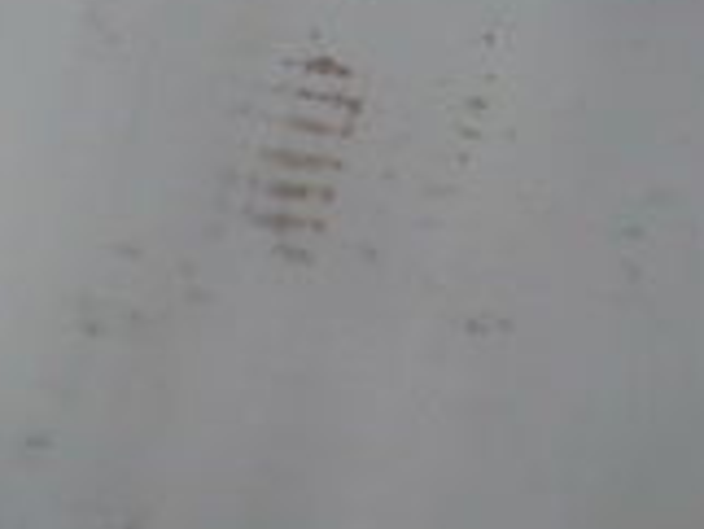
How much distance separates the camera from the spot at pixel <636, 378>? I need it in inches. 12.9 inches
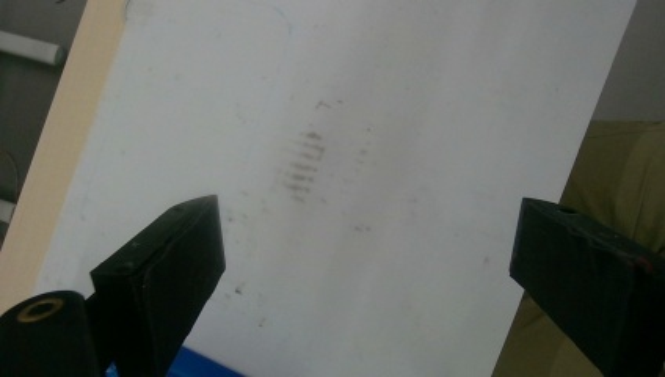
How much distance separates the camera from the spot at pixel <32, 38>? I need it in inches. 51.0 inches
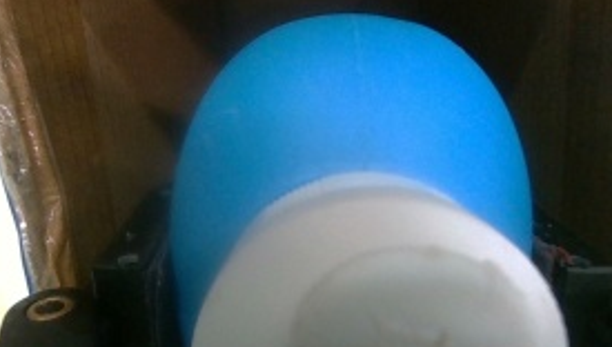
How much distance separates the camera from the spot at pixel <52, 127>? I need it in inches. 3.1 inches
